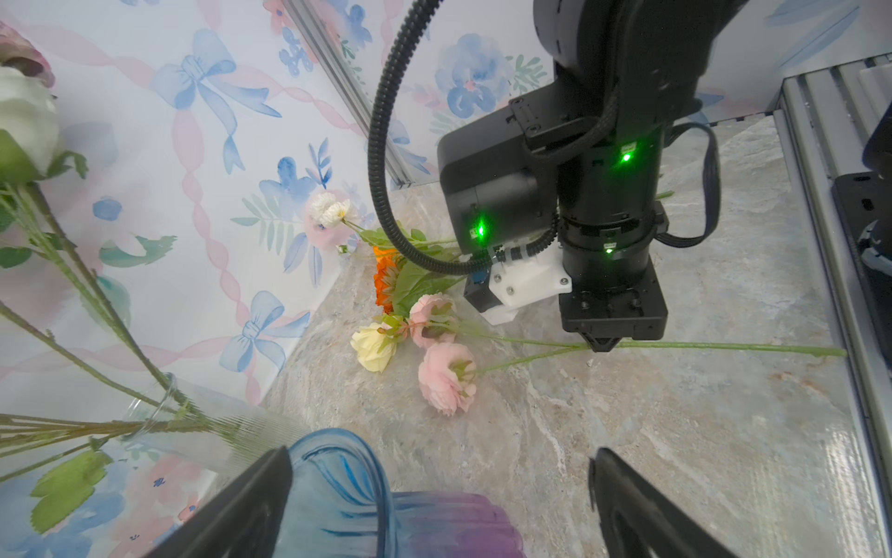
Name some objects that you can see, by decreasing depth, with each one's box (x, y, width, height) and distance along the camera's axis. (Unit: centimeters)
1. white rose: [319, 200, 35, 28]; 71.2 cm
2. pink flower: [304, 190, 50, 59]; 69.0 cm
3. white rose: [308, 192, 29, 31]; 68.5 cm
4. pink flower: [409, 84, 34, 25]; 66.8 cm
5. orange flower: [374, 255, 24, 59]; 49.7 cm
6. pink flower: [124, 455, 78, 54]; 48.1 cm
7. white rose: [351, 322, 46, 50]; 45.9 cm
8. pink flower: [109, 506, 66, 52]; 45.5 cm
9. pink flower: [409, 293, 47, 56]; 43.7 cm
10. pink flower: [45, 169, 119, 103]; 42.8 cm
11. clear glass vase: [121, 374, 189, 103]; 38.2 cm
12. pink flower: [419, 343, 58, 73]; 36.8 cm

